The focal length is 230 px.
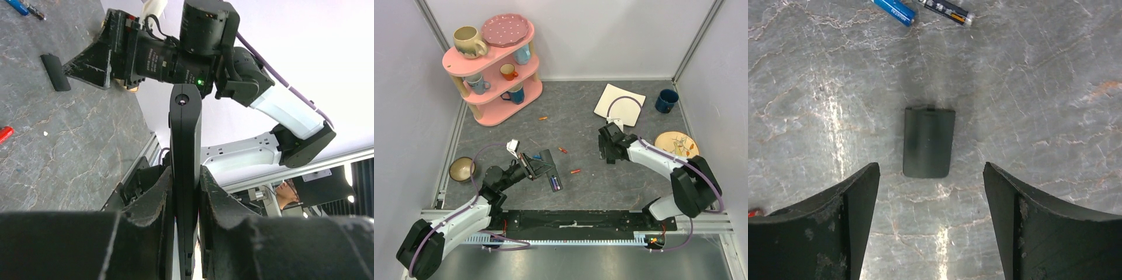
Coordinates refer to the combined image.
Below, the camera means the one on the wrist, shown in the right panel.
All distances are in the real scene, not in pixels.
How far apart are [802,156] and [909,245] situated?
12.4 centimetres

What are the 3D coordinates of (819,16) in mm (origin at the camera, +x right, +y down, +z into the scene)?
(-76, -82, 149)

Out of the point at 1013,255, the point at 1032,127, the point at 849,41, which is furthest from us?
the point at 1032,127

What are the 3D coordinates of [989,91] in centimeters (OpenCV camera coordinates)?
(4.3, -3.8, 17.5)

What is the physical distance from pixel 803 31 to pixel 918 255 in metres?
0.210

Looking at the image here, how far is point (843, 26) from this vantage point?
0.152 meters

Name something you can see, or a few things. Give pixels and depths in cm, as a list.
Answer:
- blue battery (894, 9): 14.4 cm
- small black cover (929, 141): 17.7 cm

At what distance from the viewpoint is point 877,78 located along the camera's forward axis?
0.541 ft

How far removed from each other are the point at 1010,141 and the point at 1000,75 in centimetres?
5.4

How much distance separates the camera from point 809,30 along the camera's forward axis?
5.96 inches

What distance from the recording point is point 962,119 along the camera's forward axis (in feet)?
0.592

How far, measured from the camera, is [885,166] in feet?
0.614

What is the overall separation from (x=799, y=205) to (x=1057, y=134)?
0.626ft

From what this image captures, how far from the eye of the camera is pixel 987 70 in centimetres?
17.0

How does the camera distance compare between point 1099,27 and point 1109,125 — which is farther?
point 1109,125

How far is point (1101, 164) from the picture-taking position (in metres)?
0.205

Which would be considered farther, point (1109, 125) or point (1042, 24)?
point (1109, 125)

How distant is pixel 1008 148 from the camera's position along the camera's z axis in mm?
192
